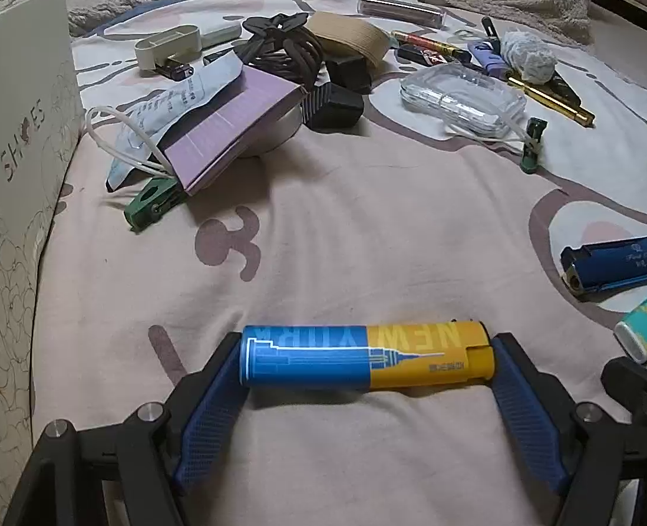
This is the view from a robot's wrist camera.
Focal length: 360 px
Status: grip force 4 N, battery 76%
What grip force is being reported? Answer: 4 N
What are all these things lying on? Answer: A pale pink patterned fabric sheet
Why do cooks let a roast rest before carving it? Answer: Resting helps the meat hold on to its juices when it is cut.
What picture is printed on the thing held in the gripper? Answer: A city skyline with a tall tower
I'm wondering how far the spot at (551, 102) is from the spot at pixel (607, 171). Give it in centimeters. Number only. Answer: 8.4
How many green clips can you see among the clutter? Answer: There are two green clips.
